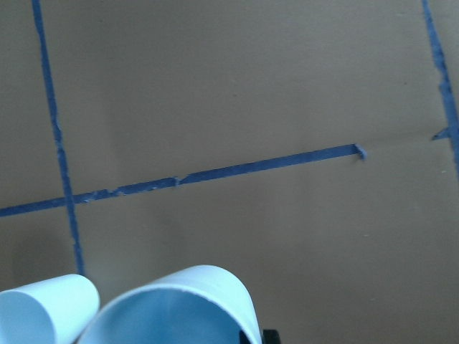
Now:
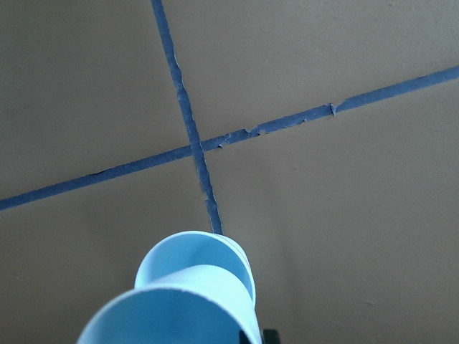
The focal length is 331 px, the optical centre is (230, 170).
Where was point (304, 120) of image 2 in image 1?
[154, 188]
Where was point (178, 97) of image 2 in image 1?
[58, 155]
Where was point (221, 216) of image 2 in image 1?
[84, 258]
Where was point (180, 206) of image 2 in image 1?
[53, 247]
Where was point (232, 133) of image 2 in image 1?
[98, 191]
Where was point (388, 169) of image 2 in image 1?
[215, 237]
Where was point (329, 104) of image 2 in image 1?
[174, 177]
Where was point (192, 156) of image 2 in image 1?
[65, 207]
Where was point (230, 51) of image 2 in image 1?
[102, 120]
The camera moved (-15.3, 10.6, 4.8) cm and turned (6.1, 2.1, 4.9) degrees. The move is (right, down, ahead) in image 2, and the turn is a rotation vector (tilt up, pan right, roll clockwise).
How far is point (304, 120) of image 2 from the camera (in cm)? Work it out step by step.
Same point in image 1: (154, 188)
Lens distortion: small
Without the rotation = (154, 188) rotated by (-6.1, -2.1, -4.9) degrees = (143, 231)
Shift in x = 143 − 304 = -161 px
Pixels from centre = 143 − 230 = -87 px
Depth = (focal length × move right − pixels from centre × move ahead) ÷ shift = (331 × (-15.3) − (-87) × 4.8) ÷ (-161) = (-5064.3 − (-417.6)) ÷ (-161) = -4646.7 ÷ (-161) = 28.9 cm
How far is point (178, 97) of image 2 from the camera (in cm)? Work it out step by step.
Same point in image 1: (58, 155)
Lens distortion: small
Without the rotation = (58, 155) rotated by (-6.1, -2.1, -4.9) degrees = (43, 206)
Shift in x = 43 − 178 = -135 px
Pixels from centre = 43 − 230 = -187 px
Depth = (focal length × move right − pixels from centre × move ahead) ÷ shift = (331 × (-15.3) − (-187) × 4.8) ÷ (-135) = (-5064.3 − (-897.6)) ÷ (-135) = -4166.7 ÷ (-135) = 30.9 cm
